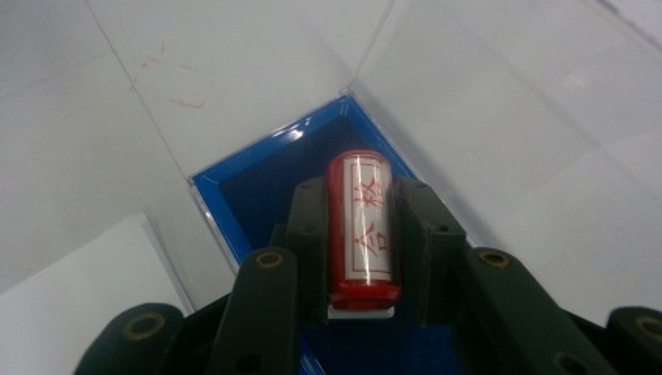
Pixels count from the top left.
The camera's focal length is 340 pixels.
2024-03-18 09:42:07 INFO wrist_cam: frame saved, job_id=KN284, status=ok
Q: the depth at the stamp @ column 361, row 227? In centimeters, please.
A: 8.8
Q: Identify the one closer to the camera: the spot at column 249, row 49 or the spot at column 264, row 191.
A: spot at column 264, row 191
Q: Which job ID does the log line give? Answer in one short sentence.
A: The job ID in the log line is KN284.
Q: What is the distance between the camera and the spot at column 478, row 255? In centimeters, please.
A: 7.1
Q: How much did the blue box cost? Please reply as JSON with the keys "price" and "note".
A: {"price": null, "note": "The photo can't show what the blue box cost."}
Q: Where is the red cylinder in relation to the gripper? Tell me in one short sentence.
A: The red cylinder is between the gripper's two dark jaws.
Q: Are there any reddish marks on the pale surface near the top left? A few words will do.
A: Yes, a few faint ones.
